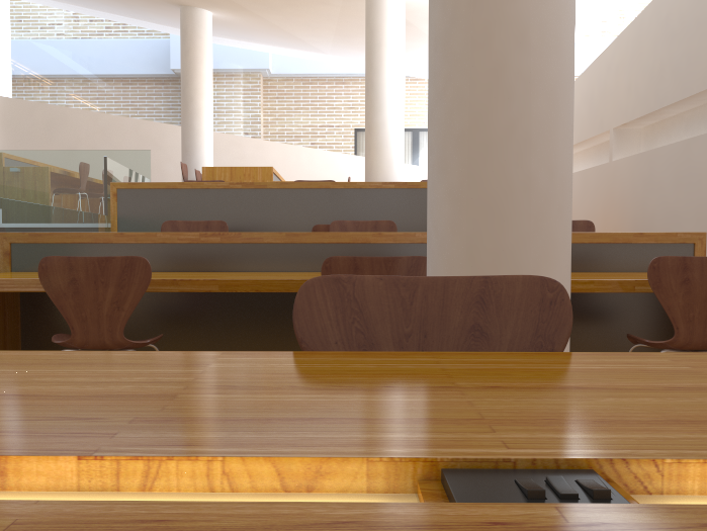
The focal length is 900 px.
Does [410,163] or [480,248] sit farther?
[410,163]

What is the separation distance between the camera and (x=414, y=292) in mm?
1275

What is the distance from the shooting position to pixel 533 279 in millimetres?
1269

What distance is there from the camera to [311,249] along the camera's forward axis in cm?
406

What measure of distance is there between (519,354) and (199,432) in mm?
521

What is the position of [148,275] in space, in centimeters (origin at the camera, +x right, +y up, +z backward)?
(-70, -3, -305)

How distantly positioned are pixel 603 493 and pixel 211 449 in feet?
0.76

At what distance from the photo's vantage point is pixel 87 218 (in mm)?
6067

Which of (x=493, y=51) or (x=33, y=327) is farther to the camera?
(x=33, y=327)

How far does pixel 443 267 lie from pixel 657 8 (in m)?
4.45

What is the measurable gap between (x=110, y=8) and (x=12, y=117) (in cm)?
227

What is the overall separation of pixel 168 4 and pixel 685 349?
408 inches

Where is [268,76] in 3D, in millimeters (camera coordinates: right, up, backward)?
(-1326, 2940, -14049)

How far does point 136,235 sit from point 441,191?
1.88 metres

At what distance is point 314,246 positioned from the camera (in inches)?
160

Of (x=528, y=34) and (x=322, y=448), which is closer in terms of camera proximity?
(x=322, y=448)

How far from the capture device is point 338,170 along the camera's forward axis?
13860 mm

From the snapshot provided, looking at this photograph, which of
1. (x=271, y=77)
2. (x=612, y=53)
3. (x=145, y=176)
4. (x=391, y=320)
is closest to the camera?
(x=391, y=320)

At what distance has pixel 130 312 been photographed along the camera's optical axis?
3.06 m

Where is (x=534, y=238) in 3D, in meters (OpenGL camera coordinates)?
(0.51, 0.08, -2.53)

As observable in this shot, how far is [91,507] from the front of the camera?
1.40 feet

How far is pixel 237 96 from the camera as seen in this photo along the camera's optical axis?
1405 cm

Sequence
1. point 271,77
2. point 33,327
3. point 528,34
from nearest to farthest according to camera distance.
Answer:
point 528,34
point 33,327
point 271,77
